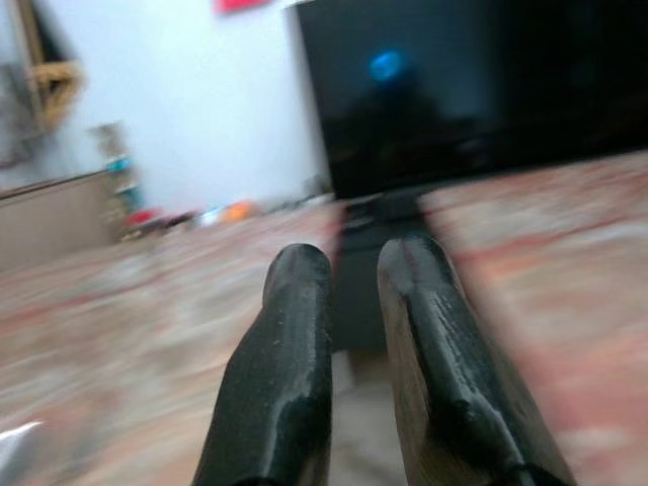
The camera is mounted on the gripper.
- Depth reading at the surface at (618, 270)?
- 0.417 meters
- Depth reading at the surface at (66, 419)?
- 0.337 meters
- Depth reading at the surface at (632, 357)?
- 0.290 meters
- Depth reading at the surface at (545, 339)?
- 0.329 meters
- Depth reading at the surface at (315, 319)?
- 0.069 meters
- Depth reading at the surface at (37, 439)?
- 0.318 meters
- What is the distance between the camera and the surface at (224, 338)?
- 0.410 meters
